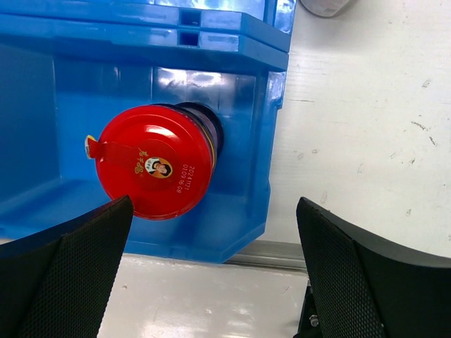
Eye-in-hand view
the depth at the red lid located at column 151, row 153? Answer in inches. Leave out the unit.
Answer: 5.9
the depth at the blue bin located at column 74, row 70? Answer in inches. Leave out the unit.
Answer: 10.7
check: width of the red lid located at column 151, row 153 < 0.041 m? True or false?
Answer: False.
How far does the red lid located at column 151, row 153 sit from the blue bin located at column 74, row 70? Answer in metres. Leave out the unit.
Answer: 0.190
